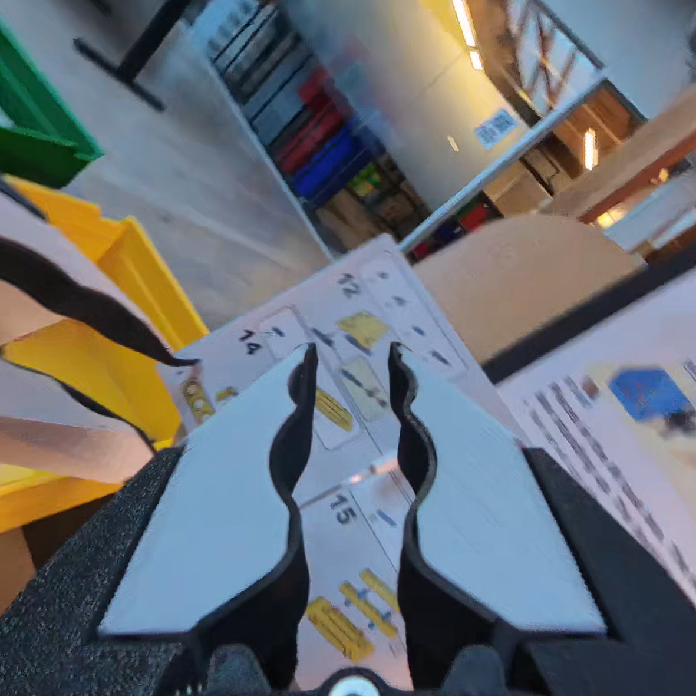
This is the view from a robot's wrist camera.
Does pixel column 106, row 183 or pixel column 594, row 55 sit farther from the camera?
pixel column 594, row 55
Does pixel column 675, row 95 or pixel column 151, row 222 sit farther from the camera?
pixel column 675, row 95
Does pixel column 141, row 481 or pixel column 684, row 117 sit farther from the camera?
pixel column 684, row 117
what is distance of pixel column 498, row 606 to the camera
6 cm
